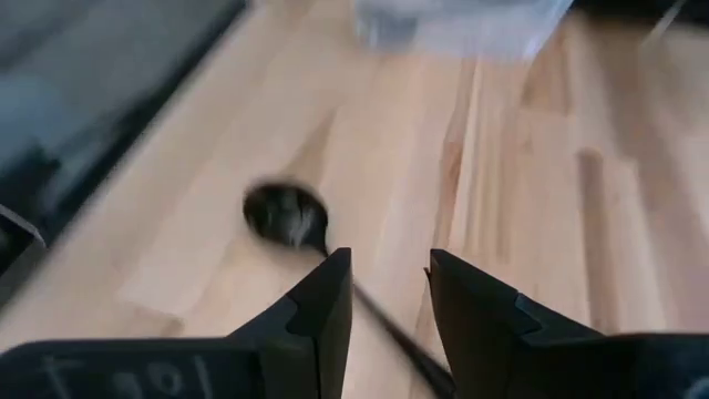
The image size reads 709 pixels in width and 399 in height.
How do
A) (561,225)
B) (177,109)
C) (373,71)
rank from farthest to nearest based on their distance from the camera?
1. (373,71)
2. (177,109)
3. (561,225)

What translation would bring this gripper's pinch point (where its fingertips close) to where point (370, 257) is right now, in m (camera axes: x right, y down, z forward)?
(-0.005, 0.017, 0.111)

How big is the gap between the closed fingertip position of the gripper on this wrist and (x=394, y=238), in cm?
12.0

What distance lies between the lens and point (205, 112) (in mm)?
278

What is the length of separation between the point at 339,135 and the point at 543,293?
17.4cm

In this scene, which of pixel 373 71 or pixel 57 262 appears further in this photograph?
pixel 373 71

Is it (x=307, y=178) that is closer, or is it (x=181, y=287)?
(x=181, y=287)

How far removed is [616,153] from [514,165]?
0.088m

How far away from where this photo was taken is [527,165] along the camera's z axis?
0.268 metres

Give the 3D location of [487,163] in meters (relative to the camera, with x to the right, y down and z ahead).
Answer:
(0.094, -0.026, 0.267)

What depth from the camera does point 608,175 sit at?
0.878 feet

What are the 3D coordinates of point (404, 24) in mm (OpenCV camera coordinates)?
(38, -152, 313)

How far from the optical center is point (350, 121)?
28.2cm

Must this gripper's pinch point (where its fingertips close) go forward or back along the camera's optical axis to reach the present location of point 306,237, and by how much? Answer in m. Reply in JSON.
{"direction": "forward", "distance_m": 0.104}

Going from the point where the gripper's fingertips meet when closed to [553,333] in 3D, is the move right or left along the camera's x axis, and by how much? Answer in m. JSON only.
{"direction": "right", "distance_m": 0.021}

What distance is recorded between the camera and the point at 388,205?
24.1 centimetres

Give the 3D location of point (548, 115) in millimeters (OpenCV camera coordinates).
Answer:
(157, -70, 299)

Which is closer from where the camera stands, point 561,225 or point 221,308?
point 221,308

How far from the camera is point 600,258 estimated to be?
0.229 metres

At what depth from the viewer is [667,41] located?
1.217 feet

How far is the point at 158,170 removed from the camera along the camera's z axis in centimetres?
24.6

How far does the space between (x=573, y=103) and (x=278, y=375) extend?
13.65 inches

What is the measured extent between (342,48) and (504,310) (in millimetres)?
314

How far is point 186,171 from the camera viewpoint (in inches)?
9.70

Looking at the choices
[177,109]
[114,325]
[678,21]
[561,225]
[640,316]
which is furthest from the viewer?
[678,21]

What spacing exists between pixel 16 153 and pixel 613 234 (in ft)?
1.356

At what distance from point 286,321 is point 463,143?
0.241 meters
